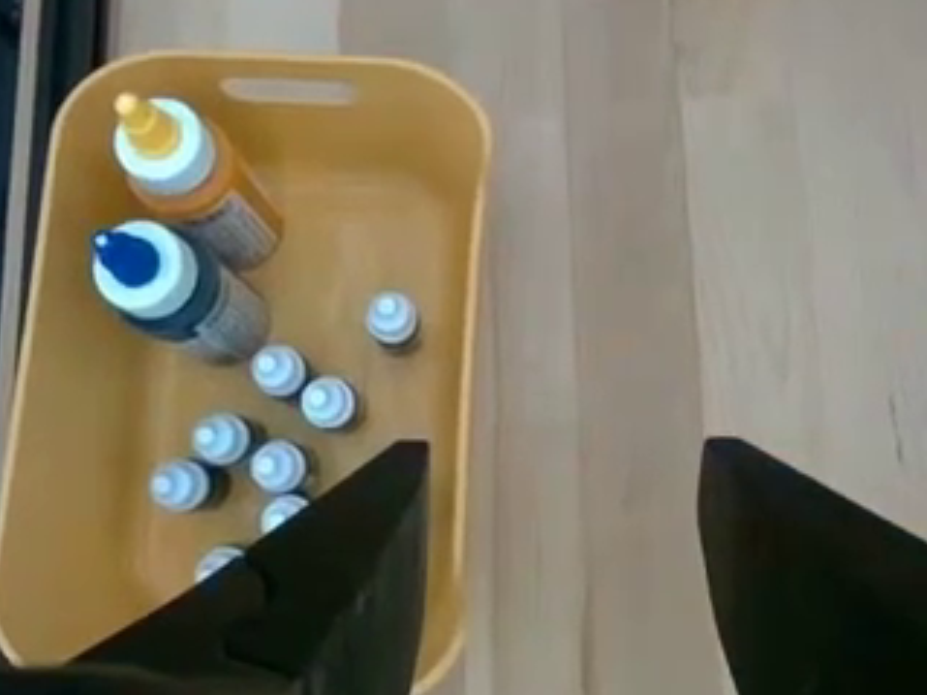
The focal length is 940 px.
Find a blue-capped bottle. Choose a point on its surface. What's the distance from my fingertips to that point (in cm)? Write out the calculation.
Where the fingertips would meet: at (569, 473), depth ~ 11.0 cm
Blue-capped bottle: at (167, 283), depth ~ 27.8 cm
Forward = object depth - fingertip depth = 27.8 - 11.0 = 16.8 cm
Right of the fingertips ~ -10.3 cm
Down from the fingertips ~ -2.6 cm
Straight-line distance = sqrt(forward**2 + right**2 + down**2) = sqrt(16.8**2 + (-10.3)**2 + (-2.6)**2) = 19.9 cm
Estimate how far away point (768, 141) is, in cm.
38.6
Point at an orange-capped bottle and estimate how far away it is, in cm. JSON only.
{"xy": [178, 158], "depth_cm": 28.5}
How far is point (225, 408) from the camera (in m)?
0.360
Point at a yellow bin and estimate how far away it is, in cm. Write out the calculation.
Location: (361, 129)
Opposite edges: (25, 350), (468, 379)
Size in the image = sqrt((468 - 25)**2 + (379 - 350)**2) = 444 px
Physical size ~ 15.3 cm
Distance from the camera = focal length * physical size / size in the image = 940 * 15.3 / 444 = 32.4 cm
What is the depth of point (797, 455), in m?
0.359
